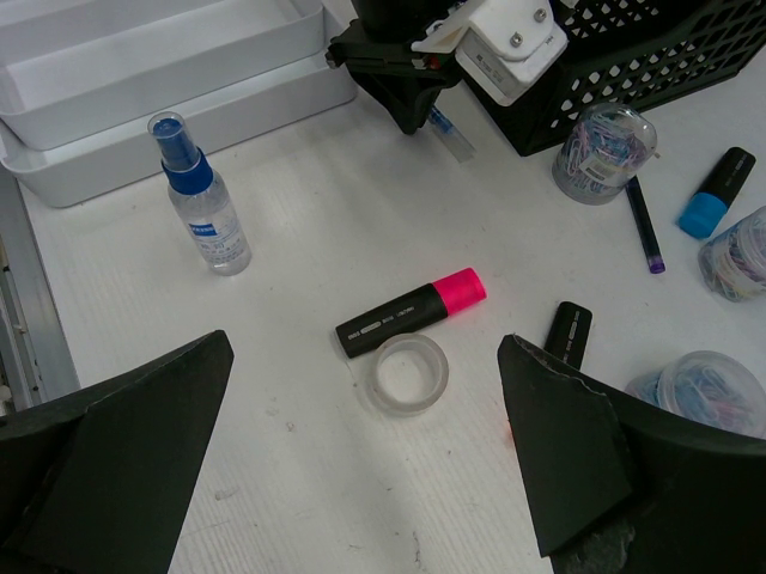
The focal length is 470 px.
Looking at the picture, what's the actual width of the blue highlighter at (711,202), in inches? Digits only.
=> 1
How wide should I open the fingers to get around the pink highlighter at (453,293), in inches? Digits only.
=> 1
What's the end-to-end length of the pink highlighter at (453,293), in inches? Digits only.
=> 4
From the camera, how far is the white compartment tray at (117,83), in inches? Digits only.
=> 14
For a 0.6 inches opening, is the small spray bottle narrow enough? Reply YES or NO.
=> NO.
